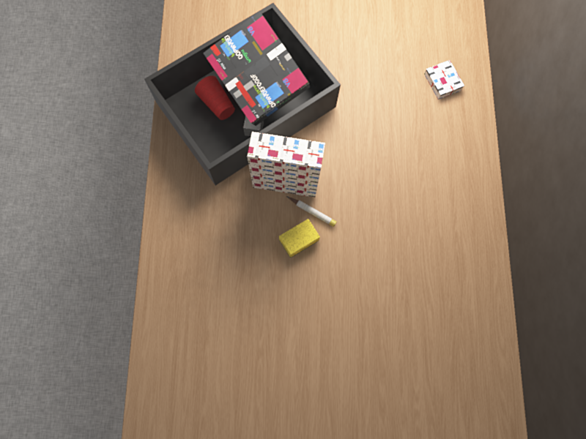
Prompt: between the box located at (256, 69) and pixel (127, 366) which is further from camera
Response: pixel (127, 366)

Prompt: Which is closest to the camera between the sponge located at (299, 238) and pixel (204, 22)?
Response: the sponge located at (299, 238)

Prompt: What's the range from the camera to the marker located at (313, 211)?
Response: 129 centimetres

